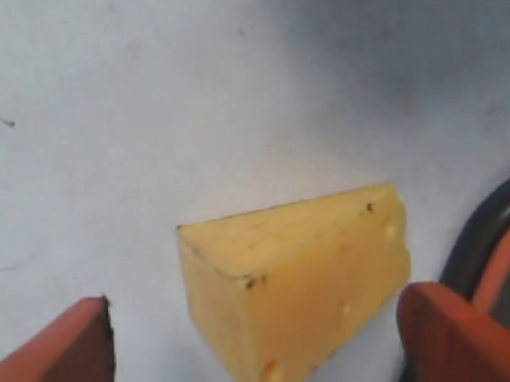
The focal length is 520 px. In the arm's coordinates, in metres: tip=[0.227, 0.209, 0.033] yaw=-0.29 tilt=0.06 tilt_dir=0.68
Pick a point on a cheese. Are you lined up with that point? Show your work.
Cheese: at (285, 280)
Spot straight below the gripper: (265, 335)
Offset right in the picture ≈ 0.005 m
Offset up in the picture ≈ 0.012 m
Picture right, in the arm's axes = (cos(yaw), sin(yaw)) = (cos(-0.29), sin(-0.29)) = (0.958, -0.286)
Picture up, in the arm's axes = (-sin(yaw), cos(yaw)) = (0.286, 0.958)
Move = offset right × picture right + offset up × picture up = 0.005 × (0.958, -0.286) + 0.012 × (0.286, 0.958) = (0.008, 0.010) m
Target = tip + move = (0.227, 0.209) + (0.008, 0.010) = (0.235, 0.219) m
Distance to move = √(0.008² + 0.010²) = 0.013 m
Lined up (within 0.02 m)? 0.013 < 0.02, so yes
